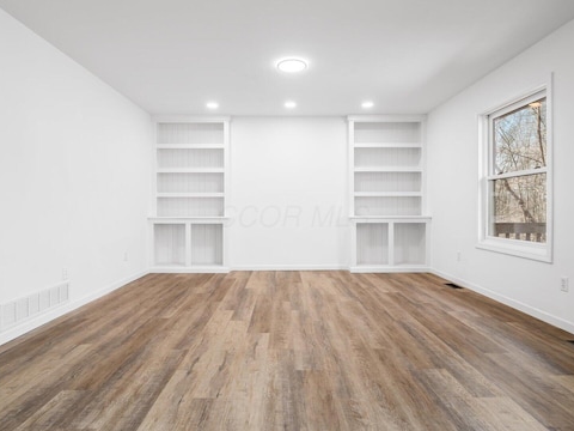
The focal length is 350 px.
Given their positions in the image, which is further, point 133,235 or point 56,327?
point 133,235

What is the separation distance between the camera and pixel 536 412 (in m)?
1.62

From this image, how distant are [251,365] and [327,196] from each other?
12.7 ft

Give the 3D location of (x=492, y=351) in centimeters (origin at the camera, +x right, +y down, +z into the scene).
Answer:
(139, 92, 234)

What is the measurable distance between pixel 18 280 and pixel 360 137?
190 inches

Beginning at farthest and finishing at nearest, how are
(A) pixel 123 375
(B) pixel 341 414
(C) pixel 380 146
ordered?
1. (C) pixel 380 146
2. (A) pixel 123 375
3. (B) pixel 341 414

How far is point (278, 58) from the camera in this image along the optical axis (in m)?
3.46

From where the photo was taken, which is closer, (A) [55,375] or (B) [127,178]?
(A) [55,375]

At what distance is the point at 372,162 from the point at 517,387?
4338 mm

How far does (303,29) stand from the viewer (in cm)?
290

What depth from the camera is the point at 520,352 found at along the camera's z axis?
2322mm

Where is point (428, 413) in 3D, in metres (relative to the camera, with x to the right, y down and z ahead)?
(0.66, 0.92, 1.62)

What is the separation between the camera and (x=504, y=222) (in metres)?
3.84

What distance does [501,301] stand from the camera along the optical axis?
3598 millimetres

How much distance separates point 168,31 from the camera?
295cm

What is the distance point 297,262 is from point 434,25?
12.6 feet

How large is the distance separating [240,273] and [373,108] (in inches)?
127

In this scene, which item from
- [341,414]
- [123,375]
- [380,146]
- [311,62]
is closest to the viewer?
[341,414]

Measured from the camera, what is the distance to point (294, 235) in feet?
18.8

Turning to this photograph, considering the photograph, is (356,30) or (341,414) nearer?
(341,414)

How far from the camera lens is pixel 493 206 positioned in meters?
4.04

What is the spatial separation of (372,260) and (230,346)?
3782 mm

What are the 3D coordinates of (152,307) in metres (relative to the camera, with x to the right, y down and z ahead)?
(-1.35, 0.92, 3.53)
